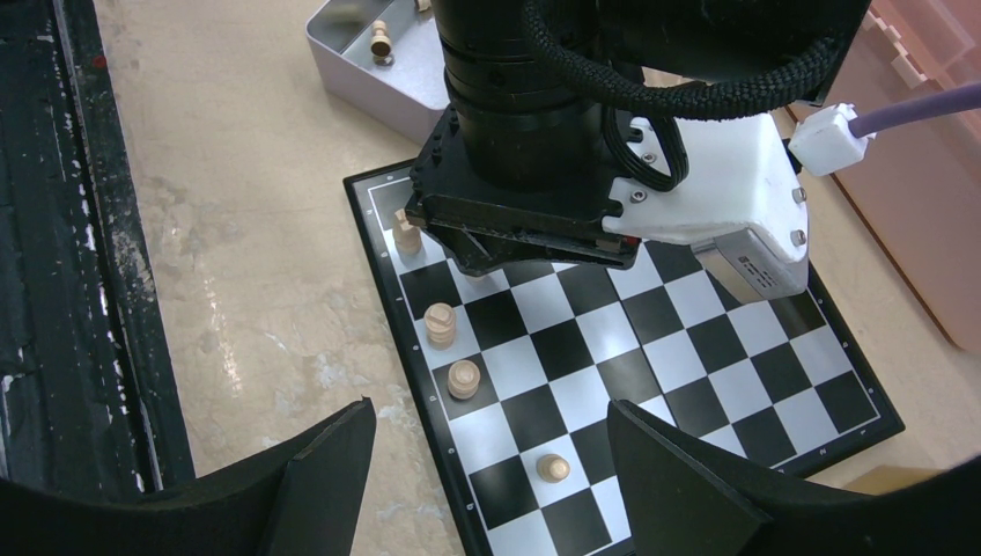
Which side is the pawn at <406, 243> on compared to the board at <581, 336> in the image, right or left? left
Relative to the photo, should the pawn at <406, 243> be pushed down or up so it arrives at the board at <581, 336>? down
